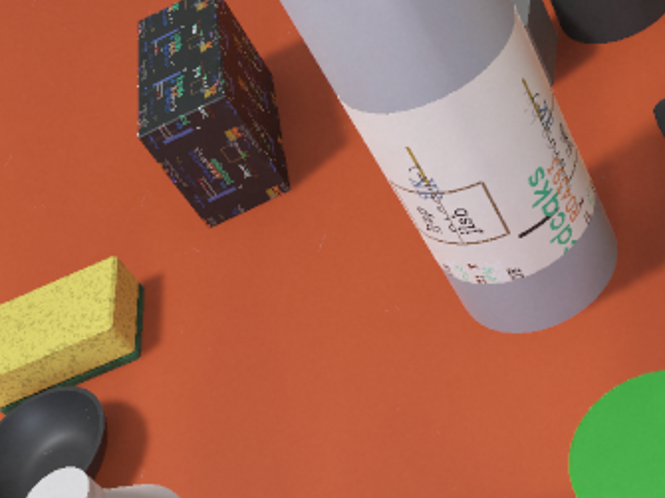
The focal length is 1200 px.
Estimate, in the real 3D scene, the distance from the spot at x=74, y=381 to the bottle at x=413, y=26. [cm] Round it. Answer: about 36 centimeters
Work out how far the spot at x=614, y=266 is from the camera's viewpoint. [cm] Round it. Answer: about 60 centimeters
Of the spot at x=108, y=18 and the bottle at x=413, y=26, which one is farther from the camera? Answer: the spot at x=108, y=18
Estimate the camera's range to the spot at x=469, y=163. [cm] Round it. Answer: about 52 centimeters
